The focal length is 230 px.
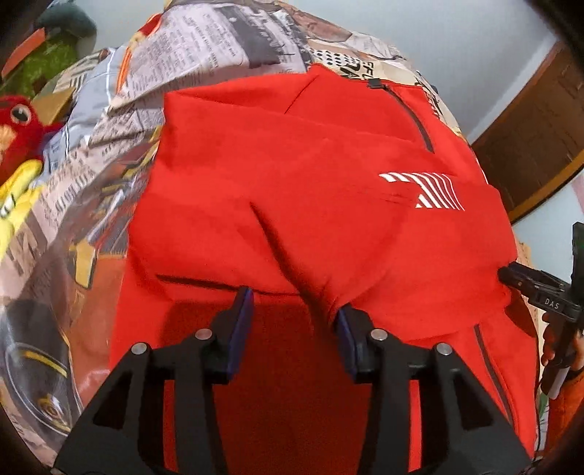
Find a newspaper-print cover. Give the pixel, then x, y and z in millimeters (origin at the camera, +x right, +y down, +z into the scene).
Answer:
[203,54], at (-114, -233, 202)

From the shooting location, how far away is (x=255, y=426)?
89 millimetres

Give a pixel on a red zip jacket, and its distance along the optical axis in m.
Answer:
[292,189], 0.155 m

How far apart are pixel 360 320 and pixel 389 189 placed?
0.10m

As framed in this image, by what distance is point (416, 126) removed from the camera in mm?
209

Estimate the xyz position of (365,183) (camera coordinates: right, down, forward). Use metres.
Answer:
(0.053, -0.038, 0.155)

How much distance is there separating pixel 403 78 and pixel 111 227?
1.644 feet

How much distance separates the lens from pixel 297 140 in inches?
7.21

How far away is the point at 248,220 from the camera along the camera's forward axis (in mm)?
150

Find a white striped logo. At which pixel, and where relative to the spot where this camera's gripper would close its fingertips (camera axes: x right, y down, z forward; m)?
(425, 188), offset (0.115, -0.075, 0.035)

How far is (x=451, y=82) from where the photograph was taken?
99.1cm

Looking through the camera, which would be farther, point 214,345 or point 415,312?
point 415,312

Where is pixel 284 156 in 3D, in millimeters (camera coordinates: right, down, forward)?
(-6, -64, 175)

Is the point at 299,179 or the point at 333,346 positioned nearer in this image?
the point at 333,346

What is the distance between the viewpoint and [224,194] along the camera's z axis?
0.16 m

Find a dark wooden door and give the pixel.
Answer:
(537, 128)

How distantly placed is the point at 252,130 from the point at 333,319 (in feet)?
0.55

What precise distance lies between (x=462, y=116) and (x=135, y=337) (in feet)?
7.17

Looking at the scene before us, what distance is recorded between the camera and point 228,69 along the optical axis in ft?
0.74

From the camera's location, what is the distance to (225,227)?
0.15 meters

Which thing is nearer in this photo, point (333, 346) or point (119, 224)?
point (333, 346)
